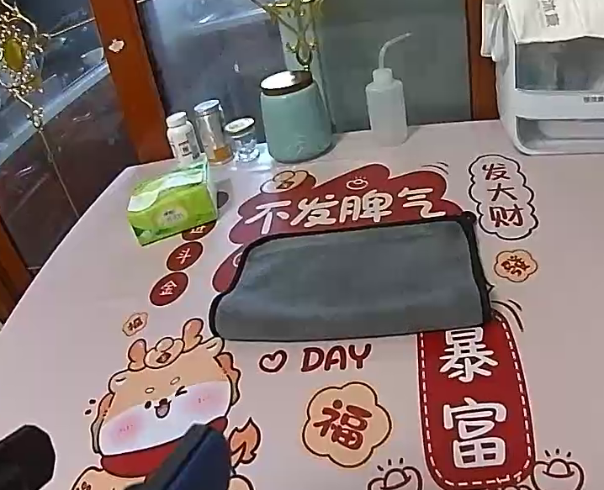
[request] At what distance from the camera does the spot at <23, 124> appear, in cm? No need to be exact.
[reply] I'd say 112 cm.
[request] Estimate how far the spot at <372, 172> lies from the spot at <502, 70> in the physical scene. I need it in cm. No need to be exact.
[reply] That's roughly 25 cm.
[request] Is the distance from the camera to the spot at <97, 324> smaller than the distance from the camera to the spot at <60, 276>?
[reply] Yes.
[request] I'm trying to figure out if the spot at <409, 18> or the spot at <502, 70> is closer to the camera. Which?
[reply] It looks like the spot at <502, 70> is nearer.
